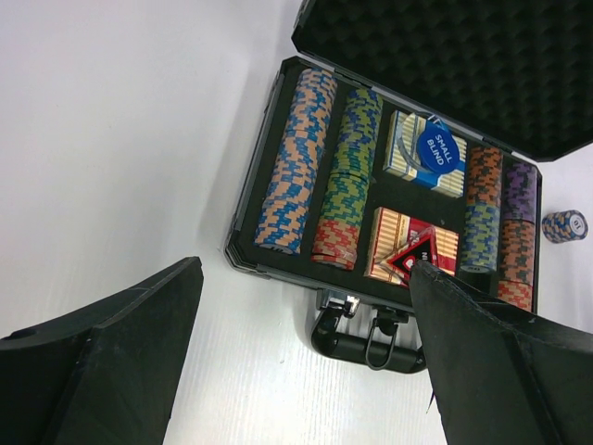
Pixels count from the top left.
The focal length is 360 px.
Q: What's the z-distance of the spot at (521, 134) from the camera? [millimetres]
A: That's 410 millimetres.
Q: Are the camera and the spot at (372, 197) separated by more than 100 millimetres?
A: yes
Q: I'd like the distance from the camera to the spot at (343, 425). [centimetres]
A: Roughly 34.0 centimetres from the viewpoint.
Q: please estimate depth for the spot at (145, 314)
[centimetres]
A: Roughly 9.9 centimetres from the viewpoint.
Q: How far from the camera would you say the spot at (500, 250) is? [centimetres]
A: Approximately 38.2 centimetres.
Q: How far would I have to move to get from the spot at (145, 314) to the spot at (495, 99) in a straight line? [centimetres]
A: Approximately 40.1 centimetres.
